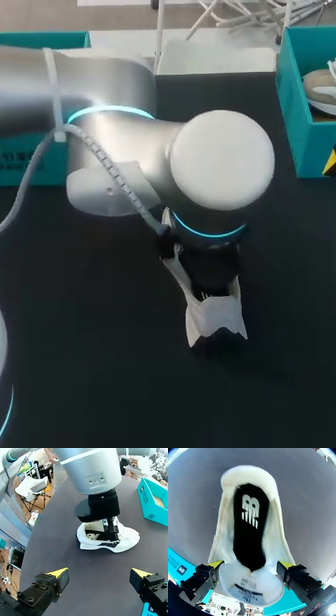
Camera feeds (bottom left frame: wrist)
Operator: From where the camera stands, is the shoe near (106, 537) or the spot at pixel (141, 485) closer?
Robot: The shoe near (106, 537)
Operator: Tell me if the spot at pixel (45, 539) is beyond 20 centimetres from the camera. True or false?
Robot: True
